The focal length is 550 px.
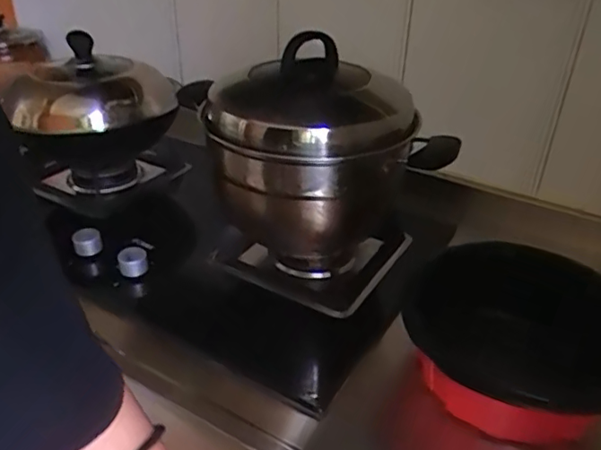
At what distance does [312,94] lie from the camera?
0.634 meters

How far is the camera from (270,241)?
0.688m

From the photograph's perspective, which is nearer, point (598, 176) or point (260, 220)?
point (260, 220)

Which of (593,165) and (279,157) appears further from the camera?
(593,165)

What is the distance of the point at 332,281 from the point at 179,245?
417 mm

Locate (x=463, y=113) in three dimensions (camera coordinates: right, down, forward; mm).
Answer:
(276, -189, 935)

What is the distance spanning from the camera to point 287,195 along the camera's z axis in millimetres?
622

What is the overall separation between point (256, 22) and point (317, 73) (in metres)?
0.342

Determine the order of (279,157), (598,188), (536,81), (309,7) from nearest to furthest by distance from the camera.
(279,157) < (536,81) < (309,7) < (598,188)

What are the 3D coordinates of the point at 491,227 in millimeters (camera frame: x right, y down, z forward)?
(300, 4, 868)

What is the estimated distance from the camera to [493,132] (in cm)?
92.3

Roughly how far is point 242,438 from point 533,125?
2.059ft

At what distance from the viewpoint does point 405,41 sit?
84.0 cm

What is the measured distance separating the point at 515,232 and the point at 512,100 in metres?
0.202

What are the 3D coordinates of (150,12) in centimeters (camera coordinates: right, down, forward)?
(-28.0, -39.7, 103.0)

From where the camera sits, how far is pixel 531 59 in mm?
599

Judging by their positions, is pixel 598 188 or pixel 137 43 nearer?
pixel 598 188

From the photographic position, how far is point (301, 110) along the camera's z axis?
631 mm

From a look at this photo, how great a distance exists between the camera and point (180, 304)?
105.7 cm

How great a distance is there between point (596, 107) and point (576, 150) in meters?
0.188

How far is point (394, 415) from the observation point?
2.011ft

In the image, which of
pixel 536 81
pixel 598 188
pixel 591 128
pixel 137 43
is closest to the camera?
pixel 536 81

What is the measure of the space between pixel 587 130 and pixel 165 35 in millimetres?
743
